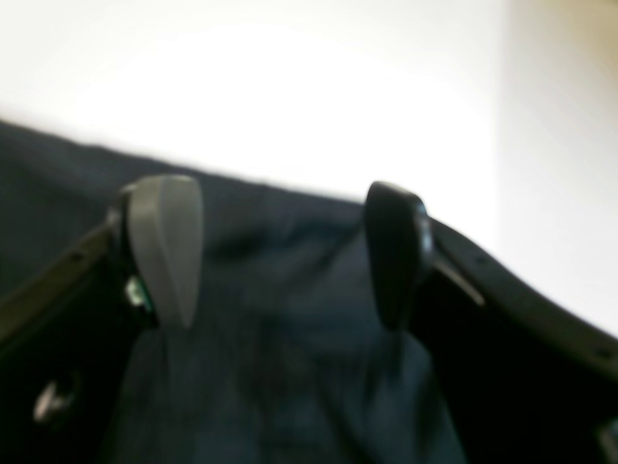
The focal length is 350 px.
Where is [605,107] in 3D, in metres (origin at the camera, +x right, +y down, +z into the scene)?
(0.191, -0.080, 0.241)

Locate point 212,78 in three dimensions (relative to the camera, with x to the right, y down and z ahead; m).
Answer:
(-0.070, -0.110, 0.248)

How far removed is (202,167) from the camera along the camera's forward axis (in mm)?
225

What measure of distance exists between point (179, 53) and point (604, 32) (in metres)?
0.303

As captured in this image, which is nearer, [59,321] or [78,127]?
[59,321]

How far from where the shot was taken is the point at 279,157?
0.228m

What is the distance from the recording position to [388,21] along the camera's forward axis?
263 mm

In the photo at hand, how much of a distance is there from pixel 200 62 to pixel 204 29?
3.1 cm

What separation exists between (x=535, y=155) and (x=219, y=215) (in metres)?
0.200

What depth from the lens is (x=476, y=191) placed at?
22.2 cm

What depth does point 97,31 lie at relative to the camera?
10.25 inches

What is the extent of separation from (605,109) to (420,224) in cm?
24.5

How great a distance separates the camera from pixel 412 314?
87mm

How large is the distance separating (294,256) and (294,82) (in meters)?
0.124

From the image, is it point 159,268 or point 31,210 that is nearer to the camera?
point 159,268

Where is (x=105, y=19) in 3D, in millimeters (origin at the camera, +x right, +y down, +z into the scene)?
(-160, -166, 264)

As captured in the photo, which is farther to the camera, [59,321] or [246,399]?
[246,399]

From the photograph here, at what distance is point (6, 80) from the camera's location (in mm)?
248

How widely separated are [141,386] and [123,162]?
5.51 inches

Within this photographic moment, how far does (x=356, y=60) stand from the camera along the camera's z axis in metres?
0.253

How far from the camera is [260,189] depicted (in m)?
0.219
